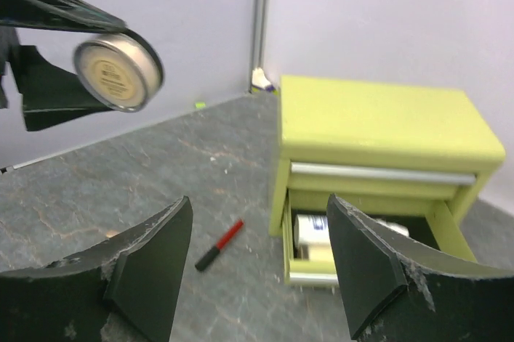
Operator: Looking through the wrist camera, on which side of the gripper would you not find the round tan compact: left or right?
Options: left | right
Robot: right
Operator: Would packing the round tan compact away shrink the tally of items right of the gripper in the camera's view?
Options: yes | no
Robot: no
